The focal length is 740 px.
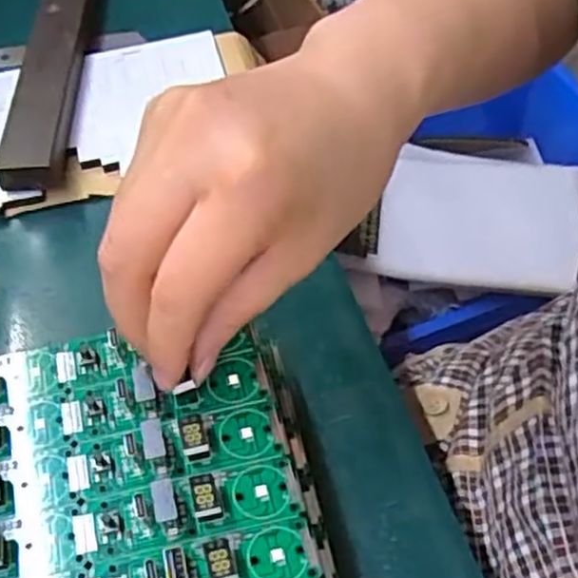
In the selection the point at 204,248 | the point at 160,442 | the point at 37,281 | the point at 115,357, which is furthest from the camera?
the point at 37,281

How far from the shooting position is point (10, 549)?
0.22m

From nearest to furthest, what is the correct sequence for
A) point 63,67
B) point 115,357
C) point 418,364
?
point 115,357
point 63,67
point 418,364

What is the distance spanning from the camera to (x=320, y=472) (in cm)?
29.5

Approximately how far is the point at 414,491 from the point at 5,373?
0.537ft

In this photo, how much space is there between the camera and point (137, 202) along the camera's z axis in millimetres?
217

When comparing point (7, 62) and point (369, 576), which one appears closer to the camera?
point (369, 576)

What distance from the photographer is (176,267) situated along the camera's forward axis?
0.21 meters

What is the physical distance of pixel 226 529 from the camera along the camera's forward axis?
0.23 meters

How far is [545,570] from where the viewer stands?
0.31 m

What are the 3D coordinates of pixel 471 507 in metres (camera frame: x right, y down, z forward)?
(0.092, 0.111, 0.372)

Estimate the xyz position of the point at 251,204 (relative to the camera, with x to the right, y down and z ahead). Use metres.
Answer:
(-0.011, -0.022, 0.207)

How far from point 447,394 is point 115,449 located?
0.26 metres

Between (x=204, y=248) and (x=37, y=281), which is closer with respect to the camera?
(x=204, y=248)

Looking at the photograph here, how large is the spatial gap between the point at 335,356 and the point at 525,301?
655mm

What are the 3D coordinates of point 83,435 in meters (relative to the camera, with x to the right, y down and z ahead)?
(-0.071, 0.050, 0.246)

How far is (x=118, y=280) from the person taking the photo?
22.1 centimetres

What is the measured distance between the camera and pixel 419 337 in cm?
90.2

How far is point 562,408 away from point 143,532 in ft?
0.49

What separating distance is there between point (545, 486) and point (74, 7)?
0.37 m

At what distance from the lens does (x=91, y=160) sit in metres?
0.40

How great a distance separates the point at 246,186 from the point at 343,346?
0.14 metres
